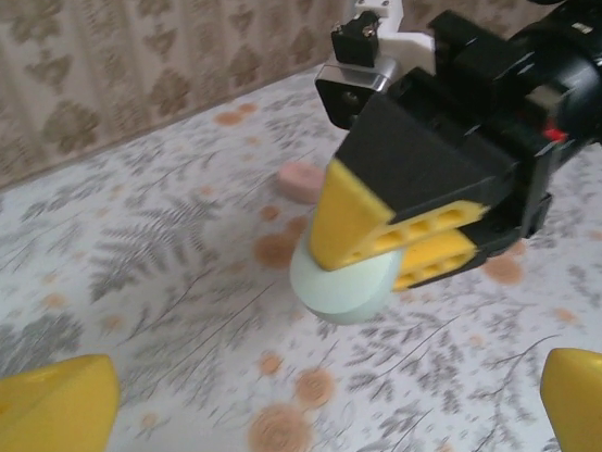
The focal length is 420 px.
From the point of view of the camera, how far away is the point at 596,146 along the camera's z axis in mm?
588

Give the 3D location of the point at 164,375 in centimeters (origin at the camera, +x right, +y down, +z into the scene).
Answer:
(-10.0, 11.0, 31.7)

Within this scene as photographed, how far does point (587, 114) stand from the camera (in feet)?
0.52

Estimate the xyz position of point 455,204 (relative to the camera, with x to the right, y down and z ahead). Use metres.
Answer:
(0.053, -0.007, 0.142)

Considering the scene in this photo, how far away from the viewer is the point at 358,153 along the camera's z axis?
0.16m

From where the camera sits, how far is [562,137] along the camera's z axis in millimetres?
138

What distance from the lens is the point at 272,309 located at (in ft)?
1.19

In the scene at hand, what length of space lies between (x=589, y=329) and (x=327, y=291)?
0.32 meters

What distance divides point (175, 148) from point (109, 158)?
7.8cm

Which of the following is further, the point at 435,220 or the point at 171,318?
the point at 171,318

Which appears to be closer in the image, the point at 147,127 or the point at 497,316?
the point at 497,316

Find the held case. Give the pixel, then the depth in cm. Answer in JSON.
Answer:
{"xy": [339, 288], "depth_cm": 16.1}

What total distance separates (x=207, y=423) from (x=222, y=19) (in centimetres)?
53.9

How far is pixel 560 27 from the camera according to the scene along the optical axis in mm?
162

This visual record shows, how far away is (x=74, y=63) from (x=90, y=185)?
0.474 feet

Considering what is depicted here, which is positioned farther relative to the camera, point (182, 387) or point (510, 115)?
point (182, 387)

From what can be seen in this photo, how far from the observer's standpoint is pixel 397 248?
6.28 inches

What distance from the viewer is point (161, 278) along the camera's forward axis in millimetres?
384
